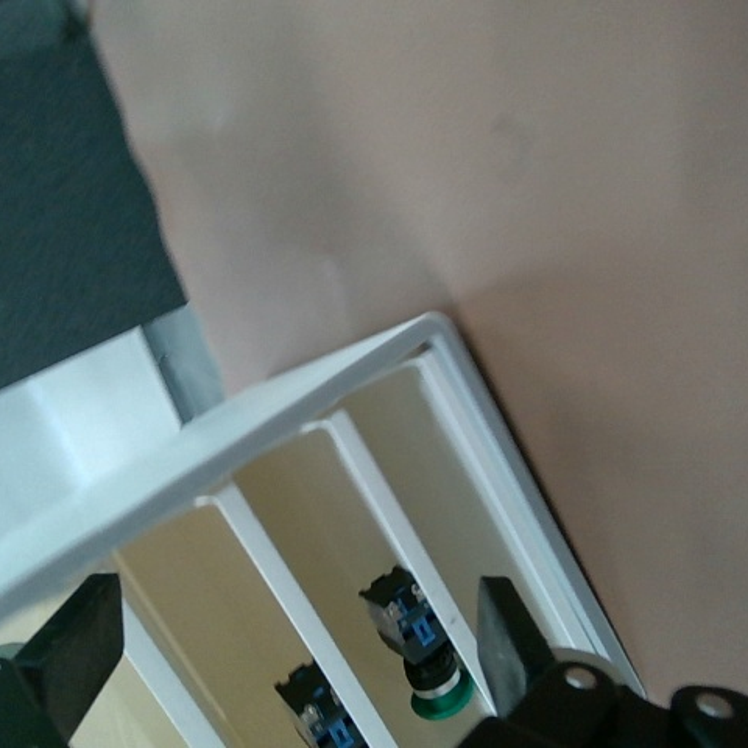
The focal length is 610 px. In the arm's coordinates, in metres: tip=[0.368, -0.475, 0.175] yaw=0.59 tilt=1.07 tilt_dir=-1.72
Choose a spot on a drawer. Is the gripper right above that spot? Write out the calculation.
Drawer: at (287, 578)
Where the gripper would land: (657, 328)
Error right in the picture ≈ -0.058 m
Error up in the picture ≈ -0.110 m
Picture right, in the arm's axes = (cos(yaw), sin(yaw)) = (cos(0.59), sin(0.59)) = (0.831, 0.556)
Picture up, in the arm's axes = (-sin(yaw), cos(yaw)) = (-0.556, 0.831)
Move = error right * picture right + error up * picture up = -0.058 * (0.831, 0.556) + (-0.110) * (-0.556, 0.831) = (0.013, -0.124) m
Goal = tip + move = (0.368, -0.475) + (0.013, -0.124) = (0.381, -0.599) m
Length of the move = sqrt(0.013^2 + (-0.124)^2) = 0.125 m
Lined up (within 0.02 m)? 0.125 >= 0.02, so no
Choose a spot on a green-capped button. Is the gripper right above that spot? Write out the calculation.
Green-capped button: at (435, 703)
Where the gripper would land: (657, 328)
Error right in the picture ≈ 0.012 m (measured in the arm's xy plane; from this camera angle, the point appears left of the landing spot)
Error up in the picture ≈ -0.207 m
Picture right, in the arm's axes = (cos(yaw), sin(yaw)) = (cos(0.59), sin(0.59)) = (0.831, 0.556)
Picture up, in the arm's axes = (-sin(yaw), cos(yaw)) = (-0.556, 0.831)
Move = error right * picture right + error up * picture up = 0.012 * (0.831, 0.556) + (-0.207) * (-0.556, 0.831) = (0.125, -0.165) m
Goal = tip + move = (0.368, -0.475) + (0.125, -0.165) = (0.493, -0.640) m
Length of the move = sqrt(0.125^2 + (-0.165)^2) = 0.207 m
Lined up (within 0.02 m)? 0.207 >= 0.02, so no
